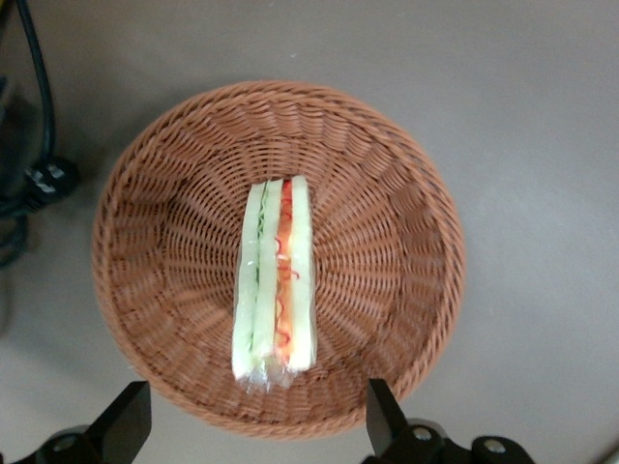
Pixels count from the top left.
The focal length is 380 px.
The basket — how wide is it in reality? Reply in plain English.
The real-world width of the basket is close to 28.6 cm.
Which sits in front relative to the camera, the sandwich or the basket? Reply in plain English.
Checking the sandwich against the basket, the one with less depth is the sandwich.
